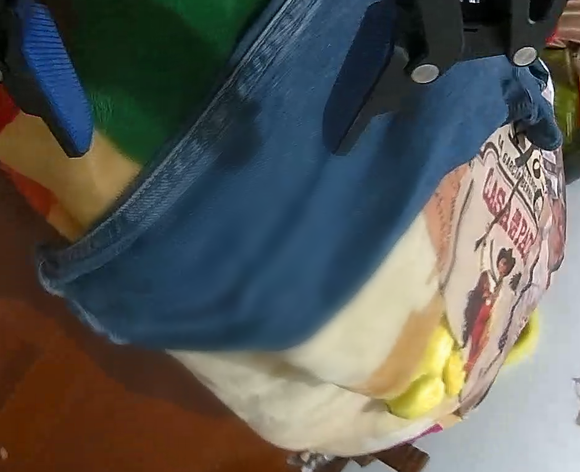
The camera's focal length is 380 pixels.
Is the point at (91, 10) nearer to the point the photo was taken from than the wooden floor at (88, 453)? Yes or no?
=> yes
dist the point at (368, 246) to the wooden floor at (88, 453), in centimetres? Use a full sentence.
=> The point at (368, 246) and the wooden floor at (88, 453) are 83.5 cm apart.
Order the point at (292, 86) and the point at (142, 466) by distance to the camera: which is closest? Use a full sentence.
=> In the depth comparison of the point at (292, 86) and the point at (142, 466), the closer one is the point at (292, 86).
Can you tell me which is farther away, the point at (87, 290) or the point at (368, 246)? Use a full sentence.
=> Of the point at (87, 290) and the point at (368, 246), the one with the larger depth is the point at (368, 246).
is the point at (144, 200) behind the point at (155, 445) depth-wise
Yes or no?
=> no
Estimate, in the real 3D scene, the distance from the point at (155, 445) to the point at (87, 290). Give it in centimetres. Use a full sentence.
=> From the point at (155, 445) to the point at (87, 290) it is 85.2 cm.
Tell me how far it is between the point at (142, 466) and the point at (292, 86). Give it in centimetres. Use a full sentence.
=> The point at (292, 86) lies at a distance from the point at (142, 466) of about 97.3 cm.
